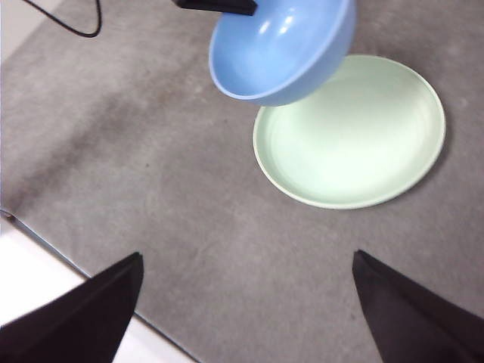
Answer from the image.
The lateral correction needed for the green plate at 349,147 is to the right.
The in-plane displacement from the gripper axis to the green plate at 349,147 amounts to 11.3 centimeters to the right and 3.2 centimeters down.
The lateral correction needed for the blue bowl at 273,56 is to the right.
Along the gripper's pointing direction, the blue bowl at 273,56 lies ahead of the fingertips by 26.5 centimeters.
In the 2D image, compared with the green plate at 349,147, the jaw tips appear lower.
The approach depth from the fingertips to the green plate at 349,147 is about 26.7 centimeters.
